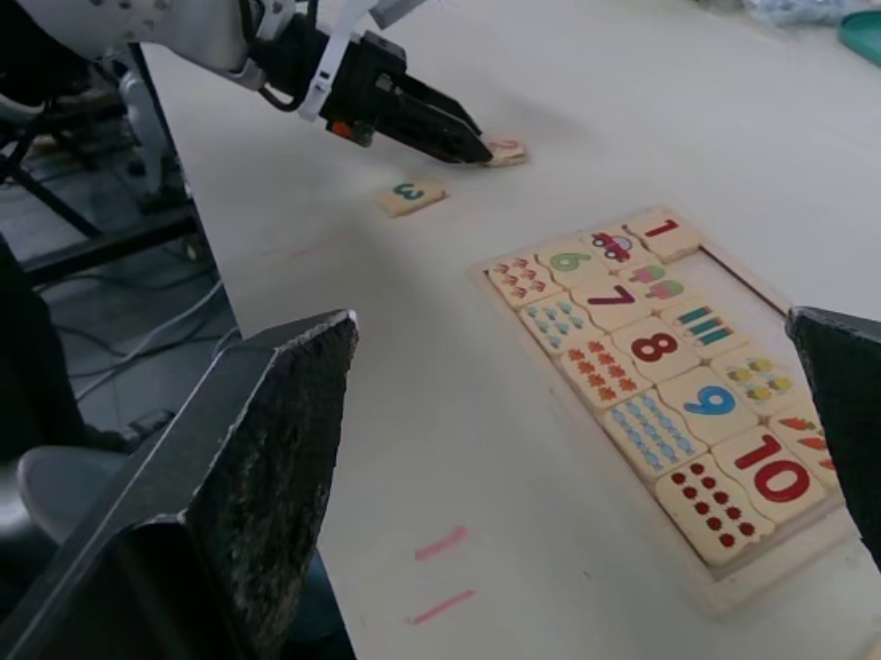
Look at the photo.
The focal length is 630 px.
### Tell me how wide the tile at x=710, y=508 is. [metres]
0.035 metres

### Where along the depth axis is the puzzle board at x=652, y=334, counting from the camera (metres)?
0.290 metres

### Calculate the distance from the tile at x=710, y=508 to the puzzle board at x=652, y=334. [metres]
0.089 metres

